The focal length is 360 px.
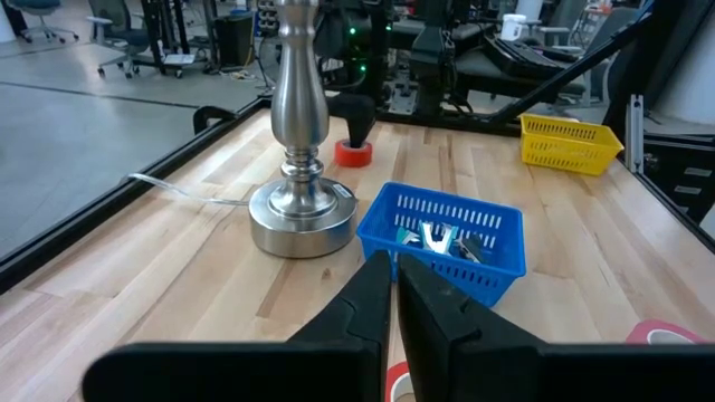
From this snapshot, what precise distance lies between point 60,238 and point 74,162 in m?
2.229

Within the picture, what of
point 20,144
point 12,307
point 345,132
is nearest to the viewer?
point 12,307

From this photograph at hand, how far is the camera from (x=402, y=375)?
0.273 meters

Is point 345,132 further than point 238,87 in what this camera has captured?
No

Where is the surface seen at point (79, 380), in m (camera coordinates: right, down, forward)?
(-0.209, 0.131, 0.266)

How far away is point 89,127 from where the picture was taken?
8.307 feet

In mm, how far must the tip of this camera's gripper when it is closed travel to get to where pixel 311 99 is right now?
270

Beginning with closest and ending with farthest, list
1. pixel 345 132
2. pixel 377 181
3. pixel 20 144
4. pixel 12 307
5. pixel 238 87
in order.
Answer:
1. pixel 12 307
2. pixel 377 181
3. pixel 345 132
4. pixel 20 144
5. pixel 238 87

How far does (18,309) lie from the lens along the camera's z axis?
314mm

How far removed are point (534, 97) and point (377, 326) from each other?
83.3cm

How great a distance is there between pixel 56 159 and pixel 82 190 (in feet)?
1.614

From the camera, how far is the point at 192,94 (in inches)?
128.28

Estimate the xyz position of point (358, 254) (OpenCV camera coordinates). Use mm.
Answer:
(-3, 55, 402)

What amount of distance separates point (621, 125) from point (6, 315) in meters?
1.006

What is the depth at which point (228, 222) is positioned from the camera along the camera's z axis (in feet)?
1.428

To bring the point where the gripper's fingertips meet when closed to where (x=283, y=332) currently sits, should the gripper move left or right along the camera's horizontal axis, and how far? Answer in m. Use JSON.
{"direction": "left", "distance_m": 0.077}

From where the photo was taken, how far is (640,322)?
1.101ft

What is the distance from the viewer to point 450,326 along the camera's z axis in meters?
0.063

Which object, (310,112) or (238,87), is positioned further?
(238,87)

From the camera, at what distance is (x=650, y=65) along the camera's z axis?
2.322ft

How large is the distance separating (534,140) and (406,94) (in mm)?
315

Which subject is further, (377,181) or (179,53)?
(179,53)

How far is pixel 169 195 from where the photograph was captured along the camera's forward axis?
1.564ft

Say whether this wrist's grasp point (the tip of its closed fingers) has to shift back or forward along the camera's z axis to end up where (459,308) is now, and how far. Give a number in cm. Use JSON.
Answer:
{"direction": "back", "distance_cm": 4.0}

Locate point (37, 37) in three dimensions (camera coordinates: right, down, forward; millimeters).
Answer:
(-4101, -2115, 4547)

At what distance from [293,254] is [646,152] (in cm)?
78.1

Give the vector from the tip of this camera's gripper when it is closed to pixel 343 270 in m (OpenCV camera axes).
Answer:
(-0.028, 0.051, 0.268)
